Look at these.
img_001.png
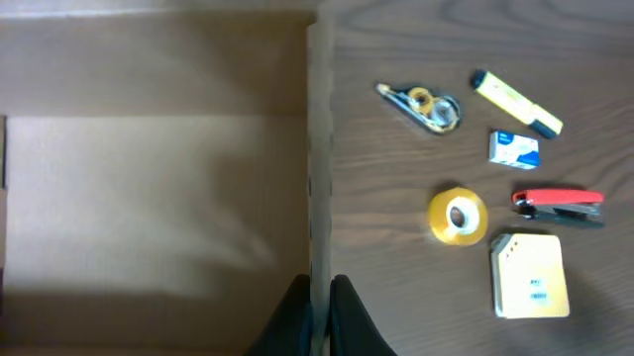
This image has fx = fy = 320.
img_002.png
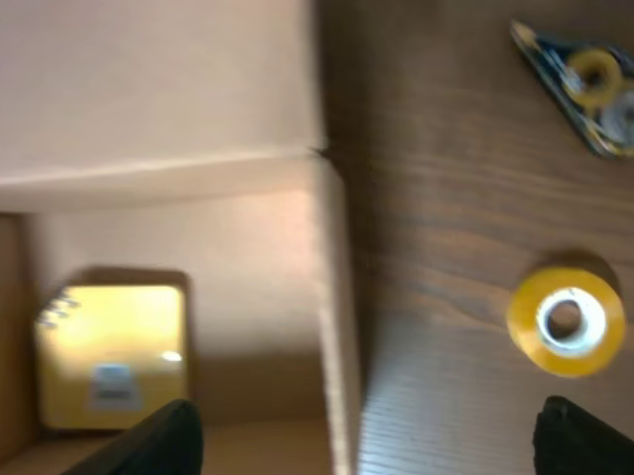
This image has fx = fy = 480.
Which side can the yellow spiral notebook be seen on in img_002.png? Left
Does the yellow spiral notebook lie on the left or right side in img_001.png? Right
